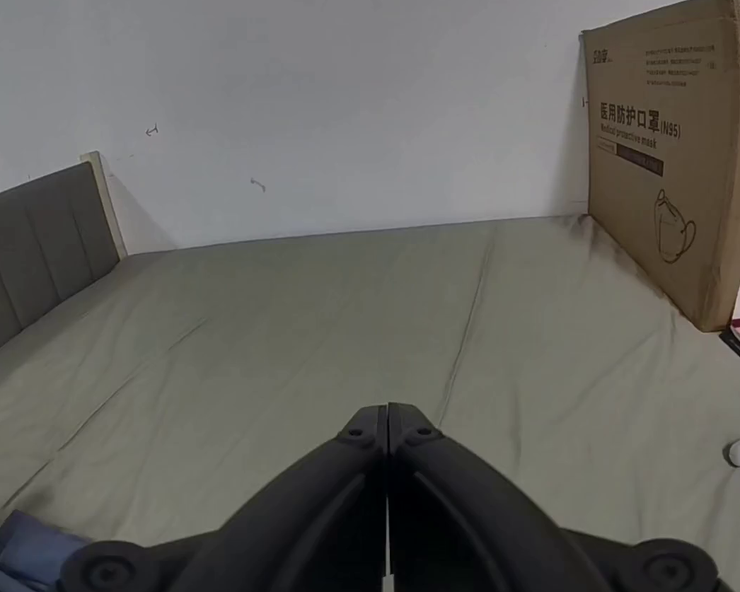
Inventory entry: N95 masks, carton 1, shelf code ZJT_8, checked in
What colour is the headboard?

Dark grey

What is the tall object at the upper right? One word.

Box

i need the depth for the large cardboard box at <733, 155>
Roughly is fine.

363 millimetres

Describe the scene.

A black two-fingered gripper points out over a wide bed covered with a plain, slightly wrinkled sheet. A padded headboard stands on the left, and a cardboard carton with printed text is on the right. Behind the bed is a pale wall with a few small marks.

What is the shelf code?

The shelf code is ZJT_8.

